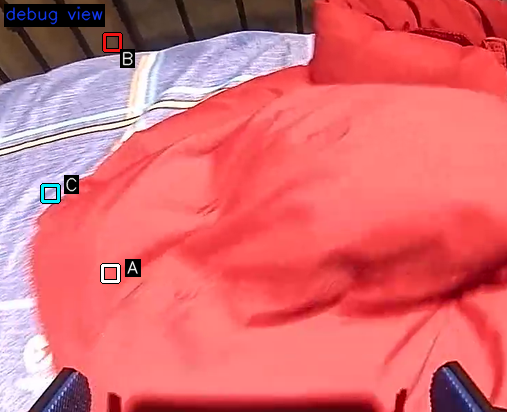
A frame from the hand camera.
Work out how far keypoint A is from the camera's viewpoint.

20.4 centimeters

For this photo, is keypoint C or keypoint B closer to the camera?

Keypoint C

